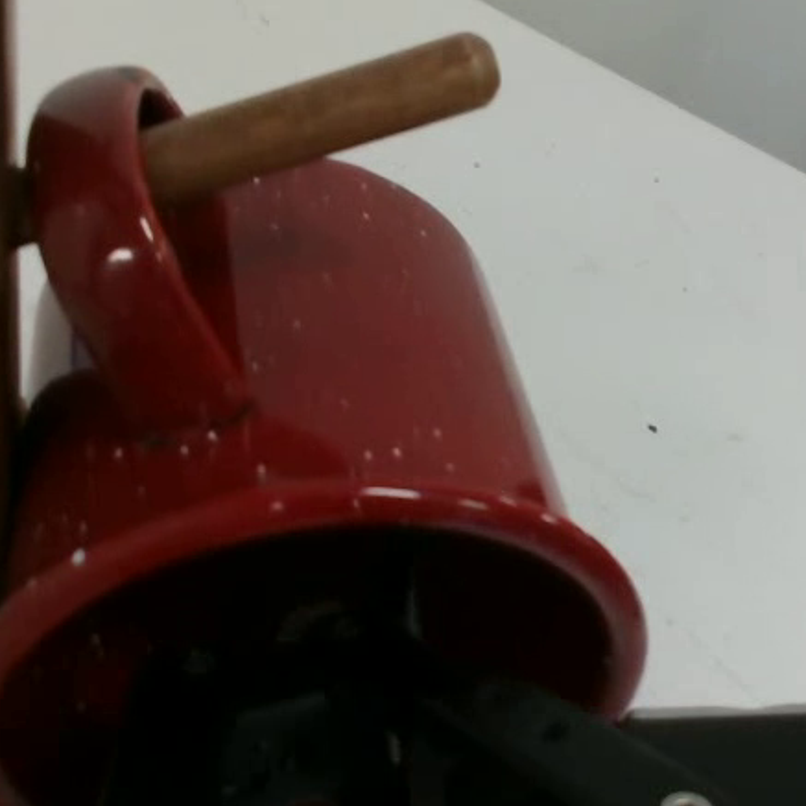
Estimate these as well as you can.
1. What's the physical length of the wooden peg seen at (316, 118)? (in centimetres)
4.5
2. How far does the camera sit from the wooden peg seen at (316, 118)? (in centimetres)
13.6
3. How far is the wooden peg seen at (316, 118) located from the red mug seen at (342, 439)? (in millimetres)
40
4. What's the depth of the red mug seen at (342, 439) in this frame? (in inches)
5.6
